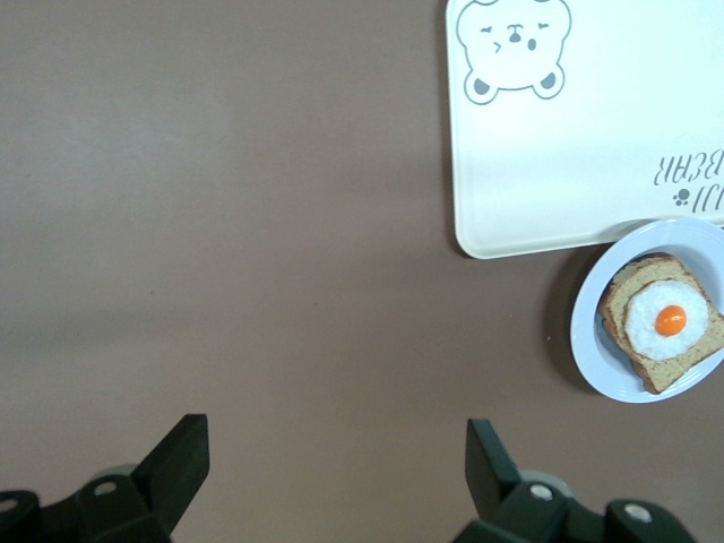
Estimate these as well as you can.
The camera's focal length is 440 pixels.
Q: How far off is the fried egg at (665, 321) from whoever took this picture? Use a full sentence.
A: In camera coordinates, the fried egg at (665, 321) has a depth of 47.4 cm.
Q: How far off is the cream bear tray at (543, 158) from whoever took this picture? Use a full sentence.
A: In camera coordinates, the cream bear tray at (543, 158) has a depth of 45.4 cm.
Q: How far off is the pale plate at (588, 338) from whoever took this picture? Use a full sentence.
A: In camera coordinates, the pale plate at (588, 338) has a depth of 48.6 cm.
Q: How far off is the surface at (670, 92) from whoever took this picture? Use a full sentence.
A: In camera coordinates, the surface at (670, 92) has a depth of 45.5 cm.
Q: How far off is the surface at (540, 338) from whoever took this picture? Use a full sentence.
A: In camera coordinates, the surface at (540, 338) has a depth of 51.2 cm.
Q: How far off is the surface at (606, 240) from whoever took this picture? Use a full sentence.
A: In camera coordinates, the surface at (606, 240) has a depth of 48.7 cm.
